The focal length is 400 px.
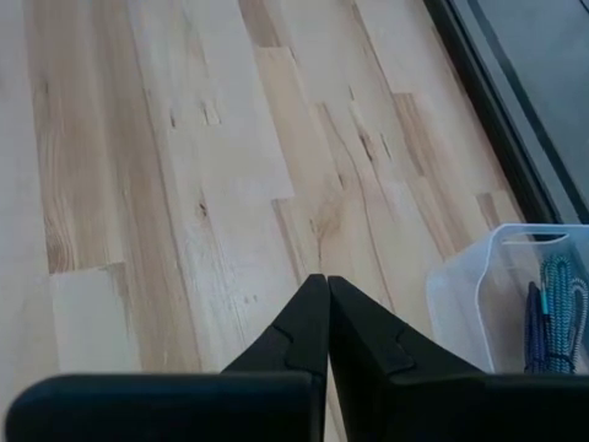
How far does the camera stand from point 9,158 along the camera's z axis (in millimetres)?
261

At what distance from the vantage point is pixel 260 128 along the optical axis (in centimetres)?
33.1

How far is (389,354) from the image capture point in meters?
0.064

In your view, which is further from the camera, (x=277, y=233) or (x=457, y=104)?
(x=457, y=104)

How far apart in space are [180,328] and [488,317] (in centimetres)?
24.7

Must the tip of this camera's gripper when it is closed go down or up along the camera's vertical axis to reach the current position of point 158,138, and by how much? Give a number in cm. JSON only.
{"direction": "up", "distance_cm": 8.2}

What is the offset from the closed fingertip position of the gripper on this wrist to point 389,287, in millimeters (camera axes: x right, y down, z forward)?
(65, 33, 205)

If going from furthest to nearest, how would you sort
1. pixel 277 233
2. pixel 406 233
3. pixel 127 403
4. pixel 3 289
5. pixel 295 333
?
pixel 406 233 → pixel 277 233 → pixel 3 289 → pixel 295 333 → pixel 127 403

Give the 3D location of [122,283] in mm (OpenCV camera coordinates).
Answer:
(-111, 40, 255)

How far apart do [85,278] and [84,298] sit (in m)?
0.013

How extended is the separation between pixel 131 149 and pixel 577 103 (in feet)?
7.896

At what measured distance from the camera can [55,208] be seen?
0.259m

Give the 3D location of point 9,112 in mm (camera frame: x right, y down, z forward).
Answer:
(-197, -75, 272)

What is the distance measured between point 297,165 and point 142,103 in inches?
5.09

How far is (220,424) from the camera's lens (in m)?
0.036

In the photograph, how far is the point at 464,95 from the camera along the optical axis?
42.6 cm

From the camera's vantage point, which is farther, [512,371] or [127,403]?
[512,371]

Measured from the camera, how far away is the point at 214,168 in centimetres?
30.5

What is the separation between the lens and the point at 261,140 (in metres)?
0.328

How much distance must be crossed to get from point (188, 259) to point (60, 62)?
7.11 inches

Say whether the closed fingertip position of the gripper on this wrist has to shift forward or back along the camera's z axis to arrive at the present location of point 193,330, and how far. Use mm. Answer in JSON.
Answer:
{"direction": "forward", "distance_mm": 149}

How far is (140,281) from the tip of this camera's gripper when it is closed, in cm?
18.7

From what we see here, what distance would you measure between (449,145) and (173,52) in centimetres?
26.8

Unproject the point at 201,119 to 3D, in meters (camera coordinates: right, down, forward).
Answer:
(-0.074, -0.080, 0.317)

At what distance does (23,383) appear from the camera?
0.220 meters

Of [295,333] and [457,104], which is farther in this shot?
[457,104]

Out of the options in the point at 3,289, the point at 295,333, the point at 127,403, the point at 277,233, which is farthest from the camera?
the point at 277,233
